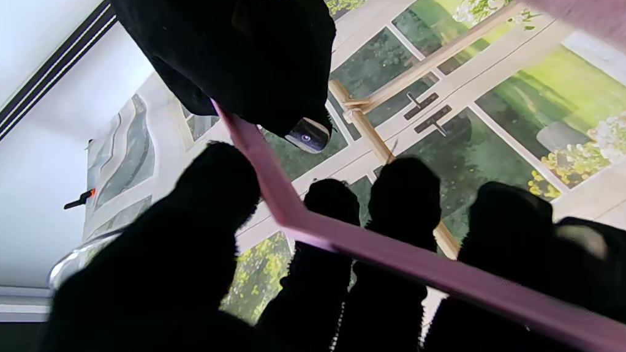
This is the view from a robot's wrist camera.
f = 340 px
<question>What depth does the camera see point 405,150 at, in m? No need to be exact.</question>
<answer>About 0.57 m from the camera.</answer>
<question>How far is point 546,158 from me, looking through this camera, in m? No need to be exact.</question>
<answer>Roughly 0.45 m from the viewpoint.</answer>
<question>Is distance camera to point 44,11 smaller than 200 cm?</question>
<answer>yes</answer>
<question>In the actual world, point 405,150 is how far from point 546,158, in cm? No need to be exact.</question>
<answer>Best guess: 21 cm.</answer>
